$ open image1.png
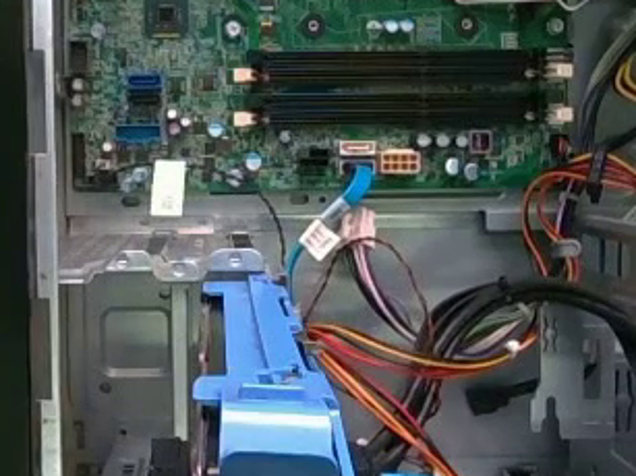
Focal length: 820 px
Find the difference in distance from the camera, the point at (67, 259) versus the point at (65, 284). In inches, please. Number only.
1.5
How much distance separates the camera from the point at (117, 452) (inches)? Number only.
16.3
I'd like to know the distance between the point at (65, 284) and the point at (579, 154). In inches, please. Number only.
10.2
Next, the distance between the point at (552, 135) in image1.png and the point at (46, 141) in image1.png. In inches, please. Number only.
10.3
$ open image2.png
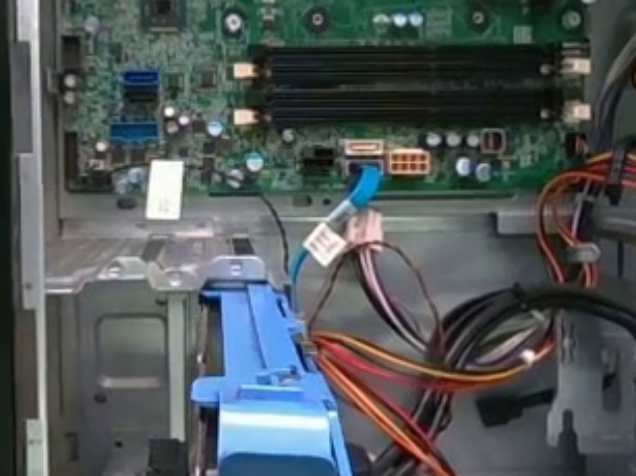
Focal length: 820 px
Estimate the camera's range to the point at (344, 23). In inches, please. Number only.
14.9
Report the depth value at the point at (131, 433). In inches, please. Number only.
15.8
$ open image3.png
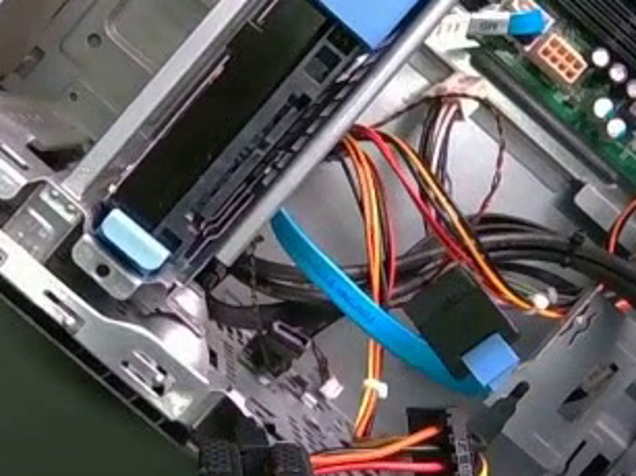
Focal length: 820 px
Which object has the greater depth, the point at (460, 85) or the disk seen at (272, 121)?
point at (460, 85)
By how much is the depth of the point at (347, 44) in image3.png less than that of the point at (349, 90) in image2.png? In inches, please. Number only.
7.2
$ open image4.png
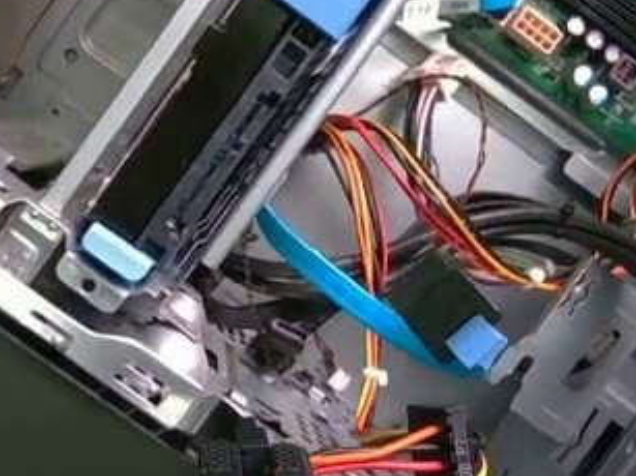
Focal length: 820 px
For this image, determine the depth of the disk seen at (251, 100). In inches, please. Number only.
7.6
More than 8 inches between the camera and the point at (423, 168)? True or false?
true
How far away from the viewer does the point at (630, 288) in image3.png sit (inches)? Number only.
11.7
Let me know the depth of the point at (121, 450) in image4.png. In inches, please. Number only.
7.0
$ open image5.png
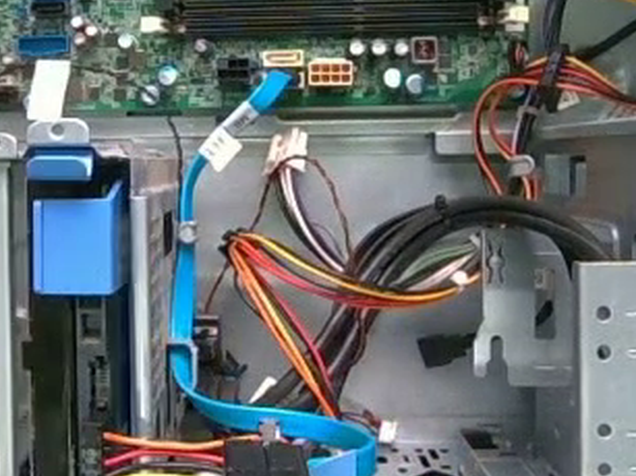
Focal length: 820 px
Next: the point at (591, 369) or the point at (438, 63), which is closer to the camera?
point at (591, 369)
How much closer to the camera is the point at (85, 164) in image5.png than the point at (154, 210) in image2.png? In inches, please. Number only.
4.0
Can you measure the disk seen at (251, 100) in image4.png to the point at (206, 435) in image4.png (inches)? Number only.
3.1
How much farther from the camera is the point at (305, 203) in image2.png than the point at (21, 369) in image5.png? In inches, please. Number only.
6.3
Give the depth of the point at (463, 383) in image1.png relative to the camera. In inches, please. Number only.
17.3
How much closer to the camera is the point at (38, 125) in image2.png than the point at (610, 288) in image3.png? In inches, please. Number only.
3.4
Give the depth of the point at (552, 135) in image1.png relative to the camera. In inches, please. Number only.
16.3
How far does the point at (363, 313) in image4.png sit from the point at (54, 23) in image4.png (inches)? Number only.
7.3
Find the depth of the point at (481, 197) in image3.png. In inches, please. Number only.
14.0
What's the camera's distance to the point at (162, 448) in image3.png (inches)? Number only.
7.1
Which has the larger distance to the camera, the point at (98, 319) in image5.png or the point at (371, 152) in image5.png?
point at (371, 152) in image5.png
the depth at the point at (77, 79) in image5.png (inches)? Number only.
13.9
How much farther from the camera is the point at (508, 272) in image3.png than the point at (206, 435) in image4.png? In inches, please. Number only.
6.7
